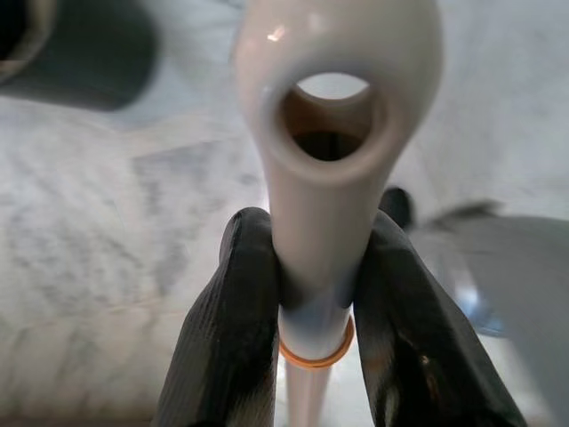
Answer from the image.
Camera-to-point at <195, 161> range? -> roughly 27.7 inches
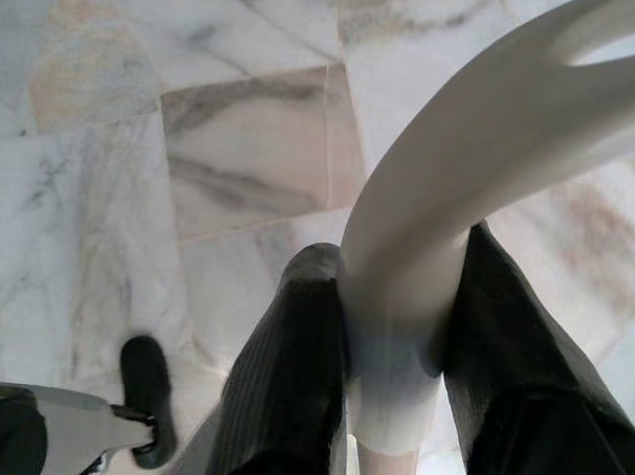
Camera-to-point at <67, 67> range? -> roughly 27.5 inches
